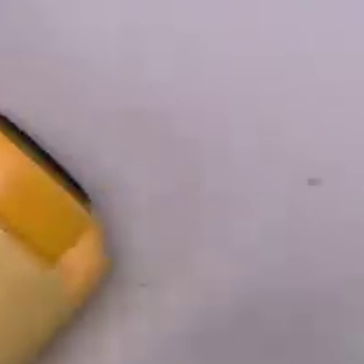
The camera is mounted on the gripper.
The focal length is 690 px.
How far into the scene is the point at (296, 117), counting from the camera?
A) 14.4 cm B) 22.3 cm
A)
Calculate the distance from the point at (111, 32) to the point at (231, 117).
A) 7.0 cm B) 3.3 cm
B)
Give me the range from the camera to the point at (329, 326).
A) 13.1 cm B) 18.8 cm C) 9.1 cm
A)
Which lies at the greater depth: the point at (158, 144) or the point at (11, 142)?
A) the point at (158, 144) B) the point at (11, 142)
A)
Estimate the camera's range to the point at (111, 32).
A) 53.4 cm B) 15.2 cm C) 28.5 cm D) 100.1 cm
B)
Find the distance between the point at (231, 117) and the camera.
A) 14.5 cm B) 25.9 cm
A)
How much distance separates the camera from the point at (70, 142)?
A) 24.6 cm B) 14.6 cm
B)
